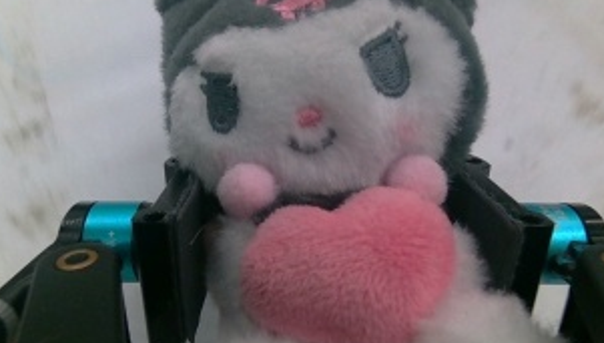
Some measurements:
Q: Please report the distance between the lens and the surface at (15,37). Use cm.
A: about 18.8 centimeters
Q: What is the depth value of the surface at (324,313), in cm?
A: about 6.6 centimeters
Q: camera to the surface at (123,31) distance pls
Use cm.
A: about 19.3 centimeters
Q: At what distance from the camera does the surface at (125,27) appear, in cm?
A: about 19.5 centimeters
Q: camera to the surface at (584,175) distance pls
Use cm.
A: about 16.7 centimeters
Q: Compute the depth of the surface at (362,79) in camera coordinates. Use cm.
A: about 8.1 centimeters
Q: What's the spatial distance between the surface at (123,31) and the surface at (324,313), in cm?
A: about 17.4 centimeters
